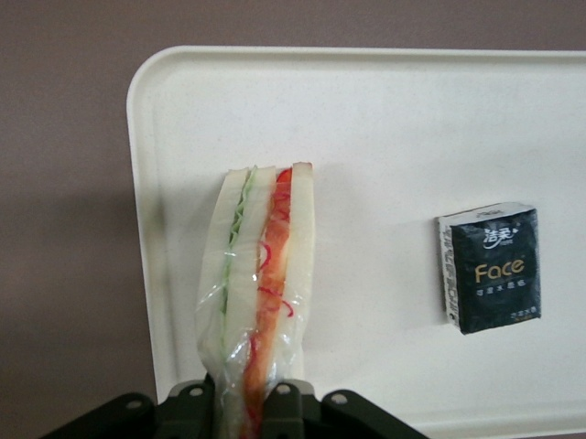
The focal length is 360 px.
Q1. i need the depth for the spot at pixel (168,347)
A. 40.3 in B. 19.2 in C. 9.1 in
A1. C. 9.1 in

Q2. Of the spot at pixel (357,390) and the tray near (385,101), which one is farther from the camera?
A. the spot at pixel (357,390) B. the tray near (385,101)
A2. A. the spot at pixel (357,390)

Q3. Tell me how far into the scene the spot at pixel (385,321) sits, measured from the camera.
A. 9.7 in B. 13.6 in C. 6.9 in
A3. A. 9.7 in

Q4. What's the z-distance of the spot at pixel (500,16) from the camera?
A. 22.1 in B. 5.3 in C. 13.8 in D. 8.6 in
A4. D. 8.6 in

